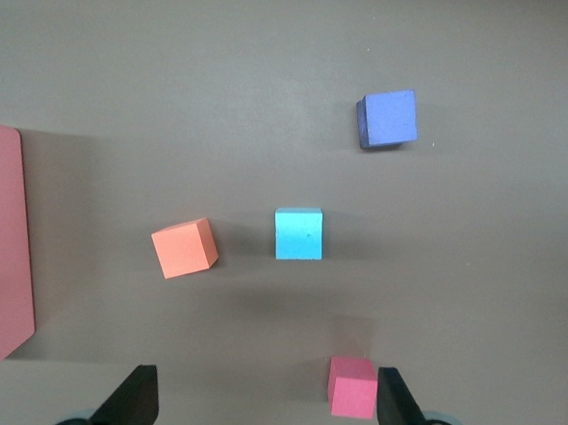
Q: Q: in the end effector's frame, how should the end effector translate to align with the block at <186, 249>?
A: left 12.4 centimetres; up 1.7 centimetres
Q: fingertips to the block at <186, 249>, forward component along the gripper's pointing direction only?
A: approx. 30.6 centimetres
